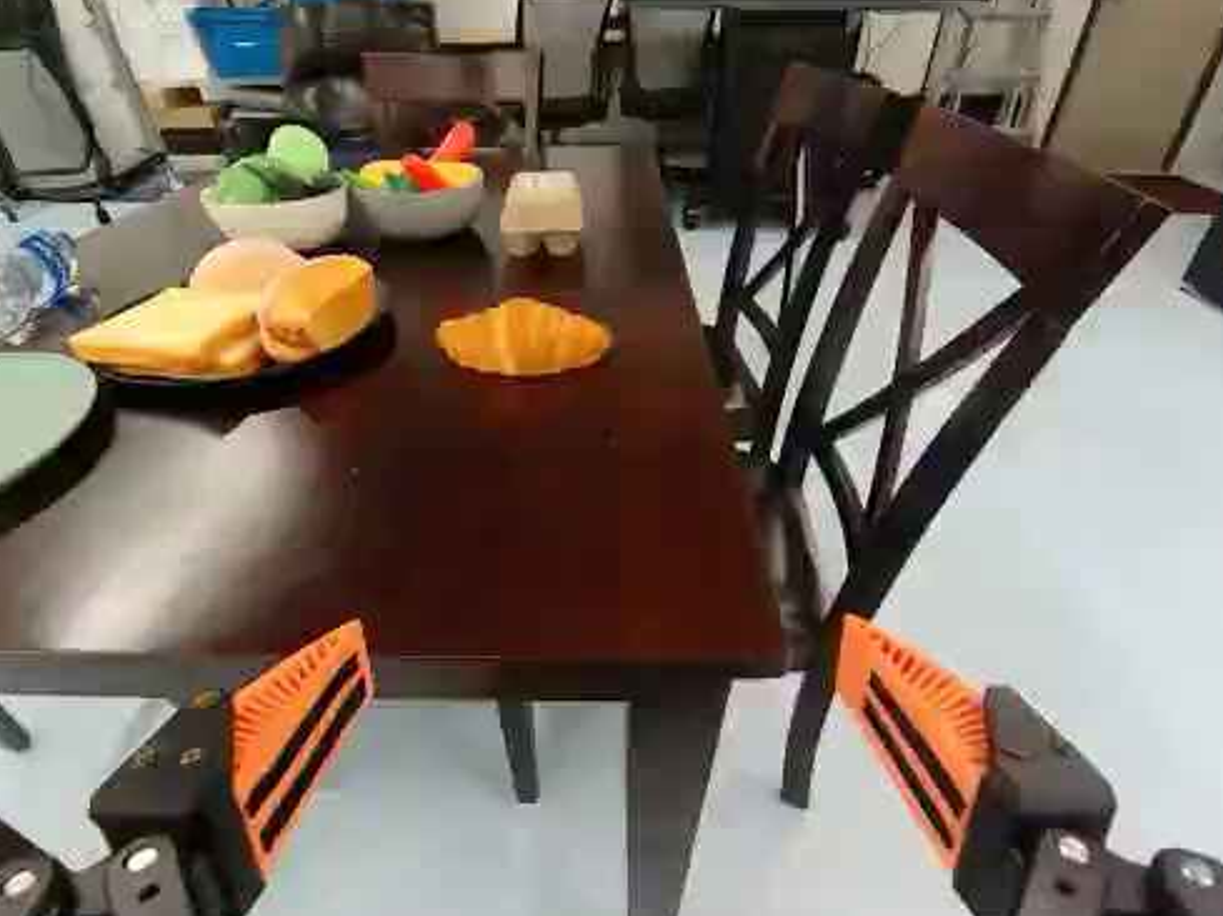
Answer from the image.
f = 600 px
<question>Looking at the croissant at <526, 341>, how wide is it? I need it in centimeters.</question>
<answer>6.4 cm</answer>
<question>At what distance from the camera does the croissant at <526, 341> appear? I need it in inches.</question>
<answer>19.0 in</answer>
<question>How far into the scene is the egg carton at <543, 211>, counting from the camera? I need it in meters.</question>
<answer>0.687 m</answer>
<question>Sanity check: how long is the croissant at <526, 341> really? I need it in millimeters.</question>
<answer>148 mm</answer>
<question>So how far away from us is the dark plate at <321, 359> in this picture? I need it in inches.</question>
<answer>20.0 in</answer>
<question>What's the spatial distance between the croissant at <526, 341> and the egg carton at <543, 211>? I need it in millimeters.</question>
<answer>287 mm</answer>
